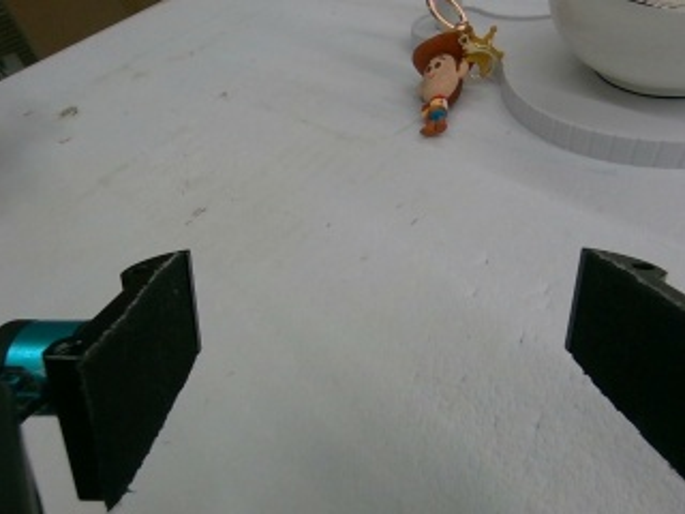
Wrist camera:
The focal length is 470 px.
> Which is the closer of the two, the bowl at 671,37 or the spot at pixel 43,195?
the bowl at 671,37
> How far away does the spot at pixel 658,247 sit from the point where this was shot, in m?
0.194 meters
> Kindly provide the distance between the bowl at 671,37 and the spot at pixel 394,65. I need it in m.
0.186 meters
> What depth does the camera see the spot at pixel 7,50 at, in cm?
205.9 centimeters
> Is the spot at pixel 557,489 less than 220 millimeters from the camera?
yep
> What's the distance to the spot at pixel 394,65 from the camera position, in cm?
34.8 centimeters
